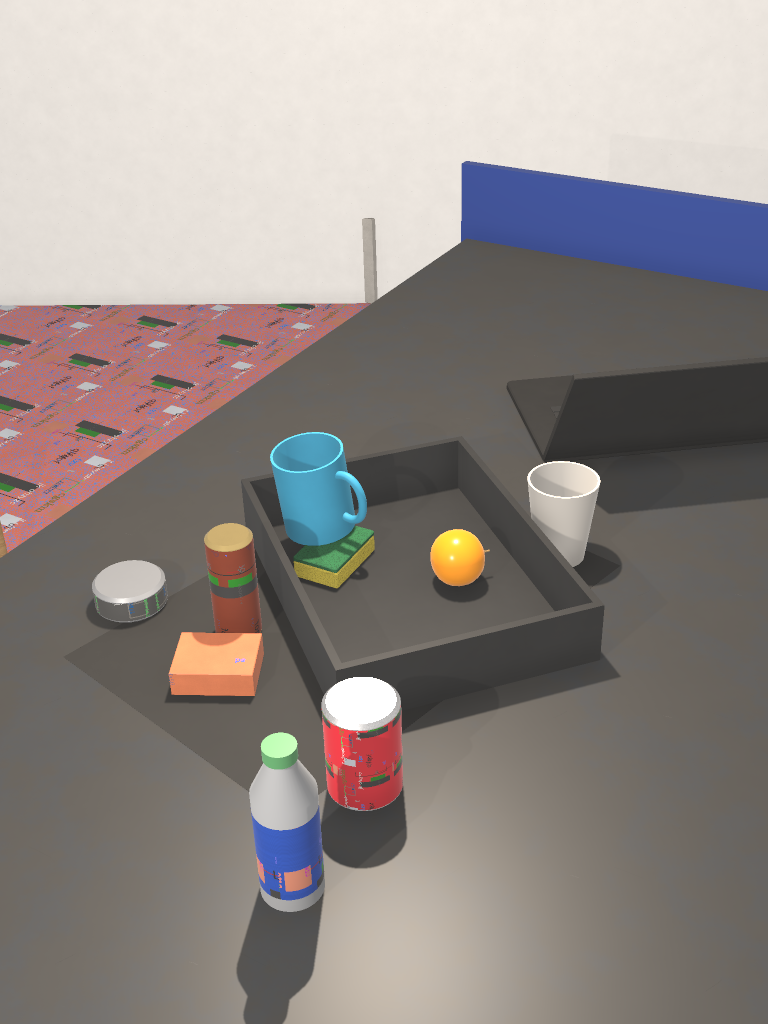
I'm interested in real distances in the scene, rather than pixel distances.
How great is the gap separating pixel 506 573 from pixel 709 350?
723 mm

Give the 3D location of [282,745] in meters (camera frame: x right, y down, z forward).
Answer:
(-0.083, 0.191, 1.021)

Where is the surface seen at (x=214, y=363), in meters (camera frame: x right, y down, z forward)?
(-0.564, -0.494, 4.141)

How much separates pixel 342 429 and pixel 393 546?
323 mm

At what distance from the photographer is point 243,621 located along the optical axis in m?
1.386

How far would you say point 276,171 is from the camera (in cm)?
429.0

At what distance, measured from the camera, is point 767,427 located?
5.653ft

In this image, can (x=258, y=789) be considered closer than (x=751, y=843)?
Yes

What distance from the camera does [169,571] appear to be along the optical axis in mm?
1532

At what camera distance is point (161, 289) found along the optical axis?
4.545 meters

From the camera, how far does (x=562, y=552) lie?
149.7 cm

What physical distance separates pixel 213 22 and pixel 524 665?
10.822ft

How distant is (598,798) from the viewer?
119.2 cm

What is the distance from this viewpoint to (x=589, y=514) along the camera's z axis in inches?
58.12

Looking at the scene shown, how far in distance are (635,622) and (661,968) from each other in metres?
0.469

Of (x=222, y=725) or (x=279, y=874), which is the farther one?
(x=222, y=725)

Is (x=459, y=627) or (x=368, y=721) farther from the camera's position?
(x=459, y=627)
